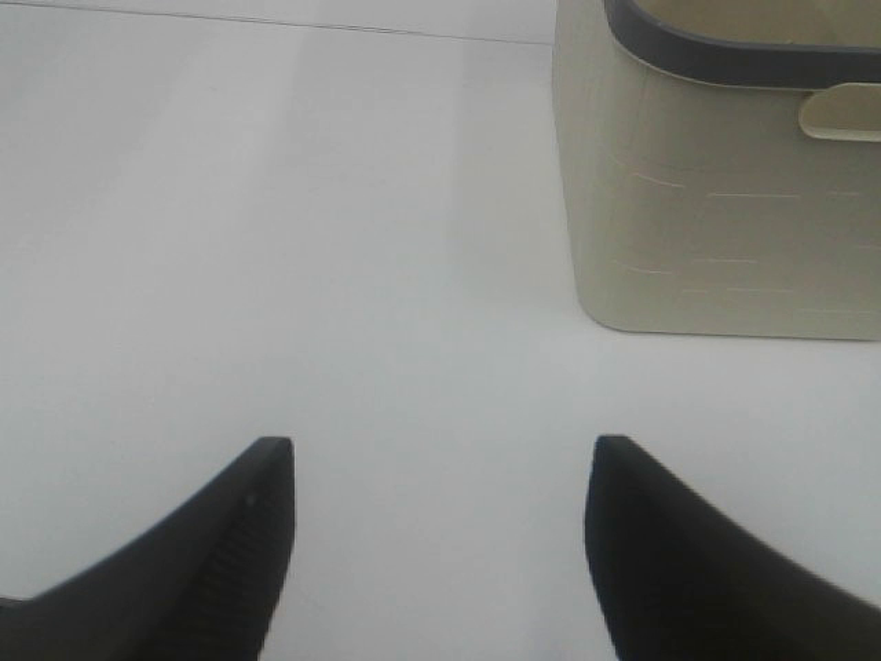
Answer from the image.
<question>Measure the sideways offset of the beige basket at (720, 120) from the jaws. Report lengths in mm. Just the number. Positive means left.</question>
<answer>-134</answer>
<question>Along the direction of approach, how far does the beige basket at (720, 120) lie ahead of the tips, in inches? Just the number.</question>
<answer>8.9</answer>
